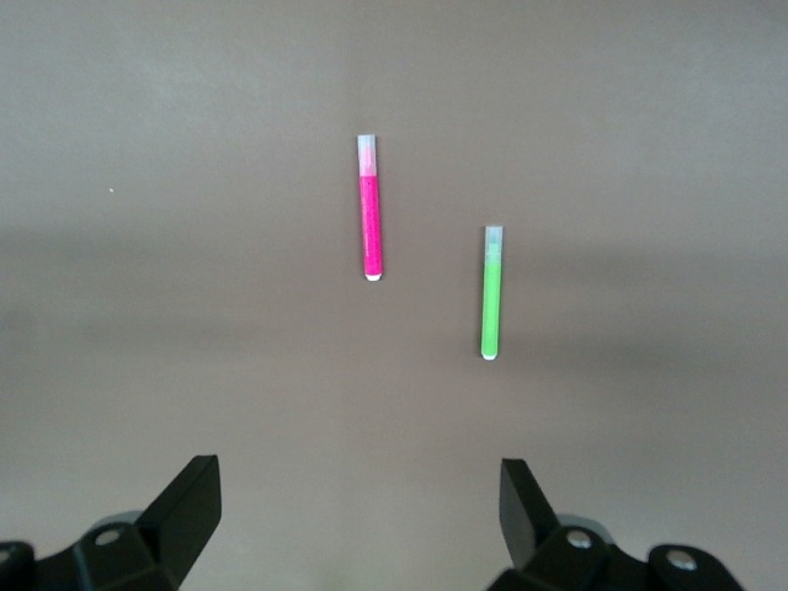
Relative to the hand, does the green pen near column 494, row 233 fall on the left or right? right
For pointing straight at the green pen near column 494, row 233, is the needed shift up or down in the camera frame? up
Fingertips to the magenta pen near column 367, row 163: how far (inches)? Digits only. 12.7
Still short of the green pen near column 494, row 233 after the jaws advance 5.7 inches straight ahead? Yes
